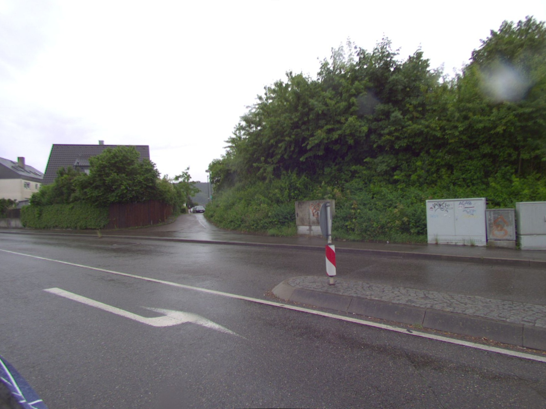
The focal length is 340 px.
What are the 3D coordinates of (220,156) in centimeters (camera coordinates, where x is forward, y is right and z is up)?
(3269, -499, 450)

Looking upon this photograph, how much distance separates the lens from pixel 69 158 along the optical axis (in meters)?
38.1

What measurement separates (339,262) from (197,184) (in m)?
36.6

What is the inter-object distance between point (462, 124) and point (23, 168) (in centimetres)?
7484

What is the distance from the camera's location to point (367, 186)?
16521 millimetres

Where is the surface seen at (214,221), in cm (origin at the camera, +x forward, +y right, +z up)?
(2292, -393, -108)

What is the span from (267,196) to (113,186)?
10.3m

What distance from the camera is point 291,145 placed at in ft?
57.1

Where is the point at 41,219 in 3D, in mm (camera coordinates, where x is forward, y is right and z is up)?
(26983, -18124, -1127)

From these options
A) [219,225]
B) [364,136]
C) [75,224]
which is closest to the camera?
[364,136]

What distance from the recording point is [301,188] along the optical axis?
17.1m

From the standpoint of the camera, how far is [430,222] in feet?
39.3

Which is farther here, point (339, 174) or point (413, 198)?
point (339, 174)

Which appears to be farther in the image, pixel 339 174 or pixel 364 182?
pixel 339 174

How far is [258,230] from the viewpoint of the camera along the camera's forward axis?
1698cm

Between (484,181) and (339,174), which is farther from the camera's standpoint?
(339,174)

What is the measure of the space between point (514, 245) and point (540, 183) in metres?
4.22

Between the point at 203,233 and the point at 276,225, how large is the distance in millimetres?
4482

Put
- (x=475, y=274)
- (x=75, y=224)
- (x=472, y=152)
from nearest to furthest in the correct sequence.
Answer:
(x=475, y=274), (x=472, y=152), (x=75, y=224)

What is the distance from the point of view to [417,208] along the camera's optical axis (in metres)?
12.7

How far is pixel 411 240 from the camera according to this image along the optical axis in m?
12.4

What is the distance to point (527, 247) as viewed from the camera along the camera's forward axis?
34.1 feet

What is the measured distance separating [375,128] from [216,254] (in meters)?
9.38
